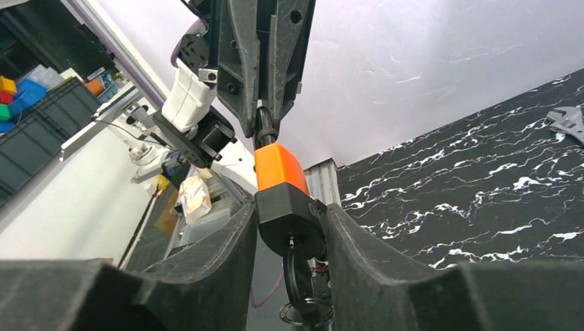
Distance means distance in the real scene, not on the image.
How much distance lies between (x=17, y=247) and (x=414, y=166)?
227.0cm

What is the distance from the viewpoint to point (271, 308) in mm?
640

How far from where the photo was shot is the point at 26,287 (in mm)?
33

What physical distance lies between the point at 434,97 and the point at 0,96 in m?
2.85

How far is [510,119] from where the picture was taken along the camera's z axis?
0.70 metres

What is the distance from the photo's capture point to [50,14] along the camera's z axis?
76.5 centimetres

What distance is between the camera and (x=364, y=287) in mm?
64

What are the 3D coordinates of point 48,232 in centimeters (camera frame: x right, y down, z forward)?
(-160.0, 44.3, 202.9)

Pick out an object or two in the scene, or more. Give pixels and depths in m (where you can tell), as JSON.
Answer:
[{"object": "orange-and-black plastic-cased padlock", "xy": [277, 169], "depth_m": 0.146}, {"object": "wire ring", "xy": [294, 322]}, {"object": "red-handled silver wrench", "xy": [569, 122], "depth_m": 0.608}]

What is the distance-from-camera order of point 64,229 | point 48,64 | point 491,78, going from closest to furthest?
1. point 491,78
2. point 64,229
3. point 48,64

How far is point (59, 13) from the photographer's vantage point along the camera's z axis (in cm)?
75.6

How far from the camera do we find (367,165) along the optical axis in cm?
82.7

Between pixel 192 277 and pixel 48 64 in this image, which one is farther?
pixel 48 64

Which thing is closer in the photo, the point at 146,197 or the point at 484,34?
the point at 484,34

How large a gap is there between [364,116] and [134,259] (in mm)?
2321

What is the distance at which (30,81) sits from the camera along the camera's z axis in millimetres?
2367

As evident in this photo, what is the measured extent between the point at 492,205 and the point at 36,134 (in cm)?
272.6

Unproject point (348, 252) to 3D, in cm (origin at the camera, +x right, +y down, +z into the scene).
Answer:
(1.6, 2.4, 8.7)
